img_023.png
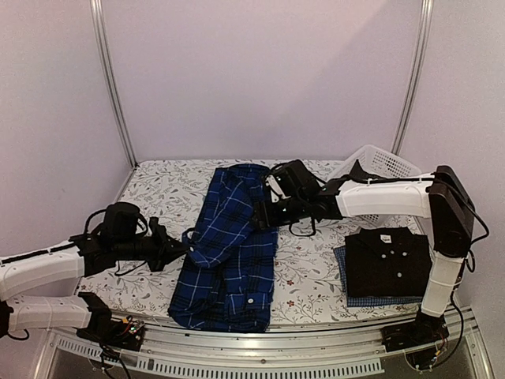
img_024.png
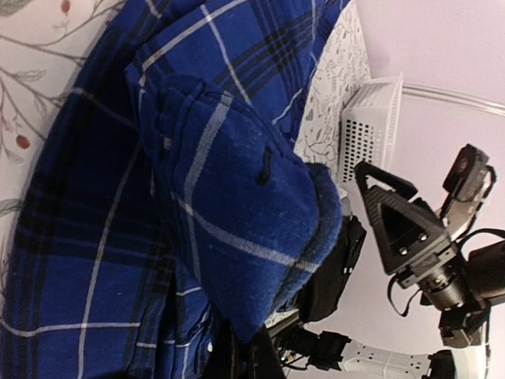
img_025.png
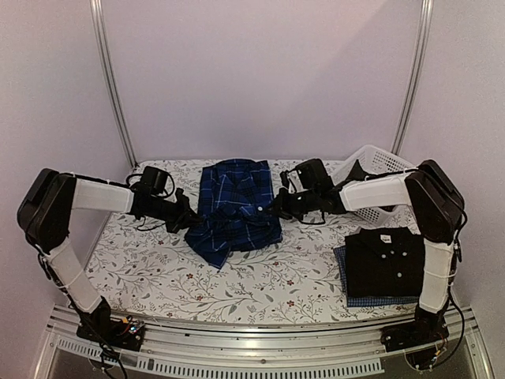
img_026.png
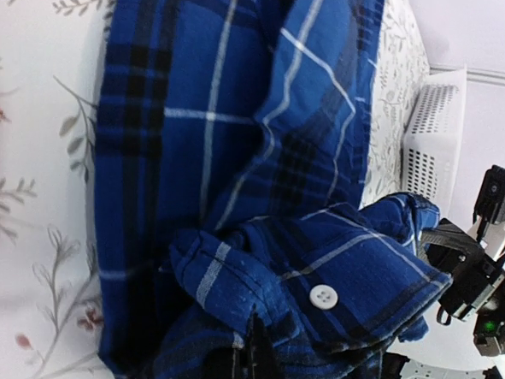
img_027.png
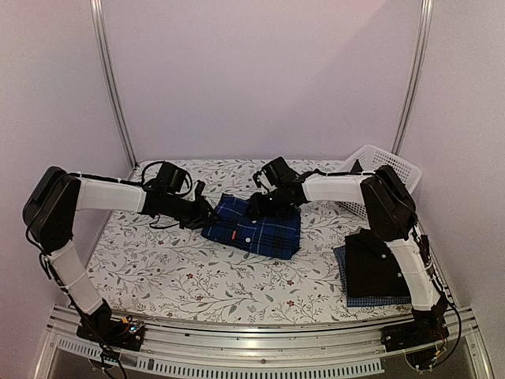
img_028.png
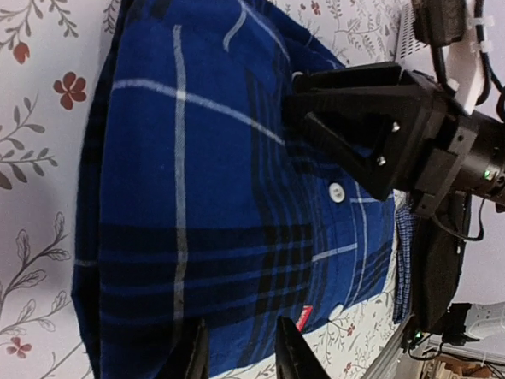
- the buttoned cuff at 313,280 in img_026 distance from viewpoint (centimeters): 11
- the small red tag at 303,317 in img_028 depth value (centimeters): 16
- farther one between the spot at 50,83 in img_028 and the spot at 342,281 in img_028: spot at 342,281 in img_028
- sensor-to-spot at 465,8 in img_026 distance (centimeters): 38
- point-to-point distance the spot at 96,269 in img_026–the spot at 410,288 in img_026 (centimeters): 13
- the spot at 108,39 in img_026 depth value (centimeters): 9
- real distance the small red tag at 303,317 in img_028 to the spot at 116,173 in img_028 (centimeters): 13
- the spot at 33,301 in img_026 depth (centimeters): 9
